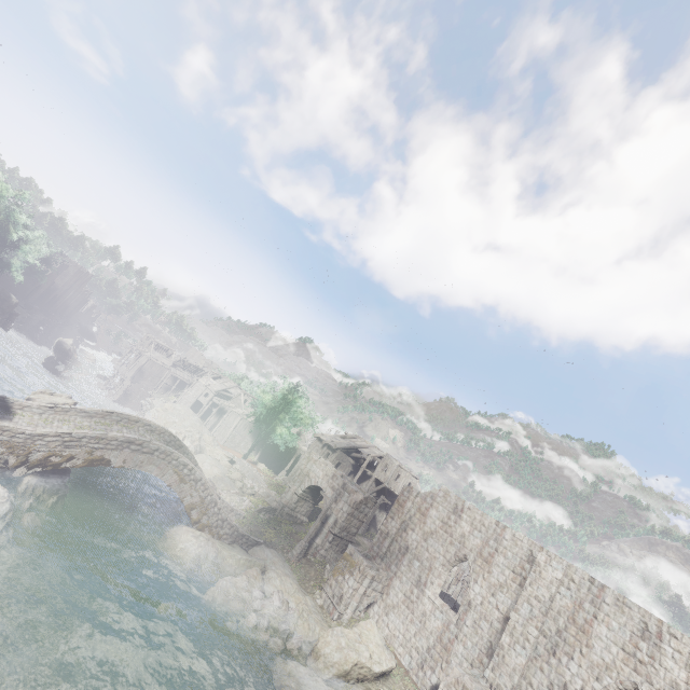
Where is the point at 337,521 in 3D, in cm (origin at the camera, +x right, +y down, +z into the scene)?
(-56, 1415, 2770)

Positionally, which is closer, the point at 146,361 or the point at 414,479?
the point at 414,479

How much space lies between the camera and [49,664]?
10984mm

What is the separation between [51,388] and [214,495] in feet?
84.0

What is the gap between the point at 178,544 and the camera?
20.2 m

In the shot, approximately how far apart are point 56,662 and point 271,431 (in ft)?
125

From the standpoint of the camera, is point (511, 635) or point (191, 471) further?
point (191, 471)

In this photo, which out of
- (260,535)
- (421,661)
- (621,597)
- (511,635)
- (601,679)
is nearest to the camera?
(601,679)

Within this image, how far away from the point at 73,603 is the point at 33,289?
79310mm

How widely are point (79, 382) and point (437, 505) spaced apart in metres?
46.9

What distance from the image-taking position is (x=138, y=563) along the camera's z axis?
704 inches

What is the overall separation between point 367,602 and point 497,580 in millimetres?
8322

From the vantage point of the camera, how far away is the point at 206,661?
14570 millimetres

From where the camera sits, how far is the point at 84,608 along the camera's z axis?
13.6 meters

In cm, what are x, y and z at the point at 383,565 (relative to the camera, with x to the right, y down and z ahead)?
(265, 1525, 2386)

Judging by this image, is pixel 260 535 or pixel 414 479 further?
pixel 414 479

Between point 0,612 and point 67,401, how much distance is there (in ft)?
59.2

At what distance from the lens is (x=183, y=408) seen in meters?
52.1

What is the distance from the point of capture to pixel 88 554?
53.7 ft

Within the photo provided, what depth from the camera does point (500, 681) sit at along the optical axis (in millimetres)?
16406

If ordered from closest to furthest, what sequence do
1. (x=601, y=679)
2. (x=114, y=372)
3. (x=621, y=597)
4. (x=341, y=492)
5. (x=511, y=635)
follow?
(x=601, y=679) < (x=621, y=597) < (x=511, y=635) < (x=341, y=492) < (x=114, y=372)

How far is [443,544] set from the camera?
2220 cm

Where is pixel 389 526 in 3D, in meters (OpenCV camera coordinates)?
(3.23, 13.13, 24.94)
